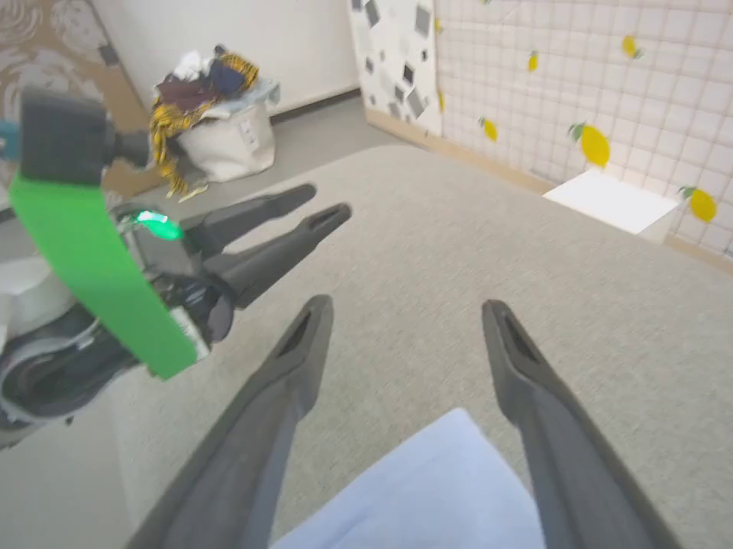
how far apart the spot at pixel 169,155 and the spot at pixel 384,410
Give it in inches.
55.3 inches
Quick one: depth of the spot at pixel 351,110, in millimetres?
1782 millimetres
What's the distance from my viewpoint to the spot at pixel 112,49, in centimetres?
122.2 centimetres
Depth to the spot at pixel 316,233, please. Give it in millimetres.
204 millimetres
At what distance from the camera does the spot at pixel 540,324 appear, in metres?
0.280 metres
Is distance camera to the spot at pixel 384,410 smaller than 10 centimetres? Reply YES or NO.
NO
